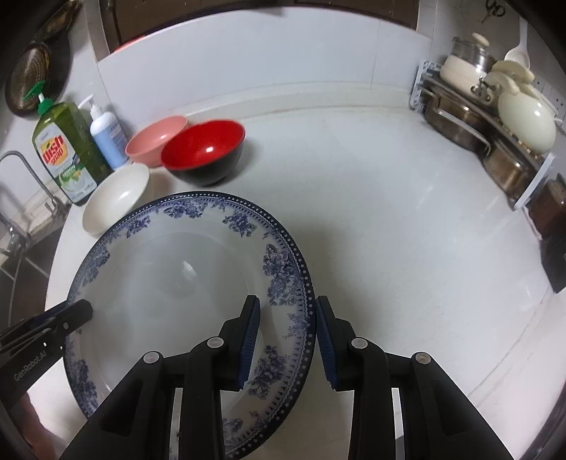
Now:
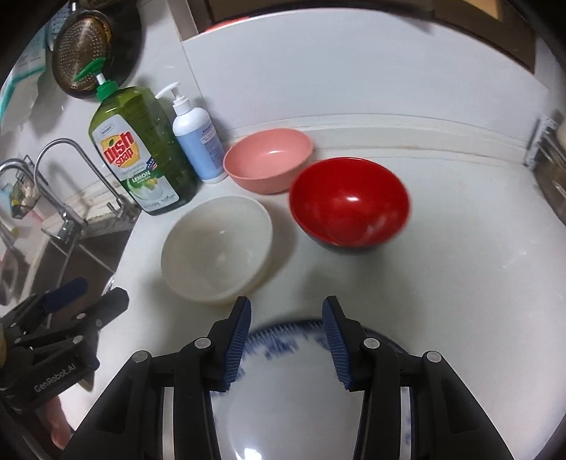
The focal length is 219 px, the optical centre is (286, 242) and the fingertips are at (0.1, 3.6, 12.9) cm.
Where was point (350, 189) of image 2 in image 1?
[208, 143]
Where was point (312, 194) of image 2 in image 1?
[180, 152]
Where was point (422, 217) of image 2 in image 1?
[285, 162]
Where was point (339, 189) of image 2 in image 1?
[199, 145]
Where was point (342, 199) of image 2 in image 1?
[201, 151]
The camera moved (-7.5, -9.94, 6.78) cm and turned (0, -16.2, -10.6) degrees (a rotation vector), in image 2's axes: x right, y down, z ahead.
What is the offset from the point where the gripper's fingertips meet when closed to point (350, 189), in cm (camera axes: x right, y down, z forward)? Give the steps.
Same point in image 1: (208, 143)
Lens distortion: too large to triangulate
Depth: about 24.6 cm
Right of the camera: about 7.5 cm
Down from the camera: about -6.3 cm
Offset = (right, down, depth) - fingertips = (7.5, -6.3, 24.6) - (0.1, 3.6, 12.9) = (7.4, -9.9, 11.7) cm
Would closing now pinch that exact spot? no
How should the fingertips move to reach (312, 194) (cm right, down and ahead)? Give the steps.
Same point in image 1: (180, 152)
Lens distortion: too large to triangulate
Depth: about 24.0 cm
Right of the camera = (x - centre x) * depth / focal length = (312 - 286) * 24.0 / 219 = 2.8 cm
Down from the camera = (y - centre y) * depth / focal length = (194 - 242) * 24.0 / 219 = -5.3 cm
Offset = (right, down, depth) - fingertips = (2.8, -5.3, 24.0) - (0.1, 3.6, 12.9) = (2.7, -8.9, 11.1) cm
Would closing now pinch that exact spot? no
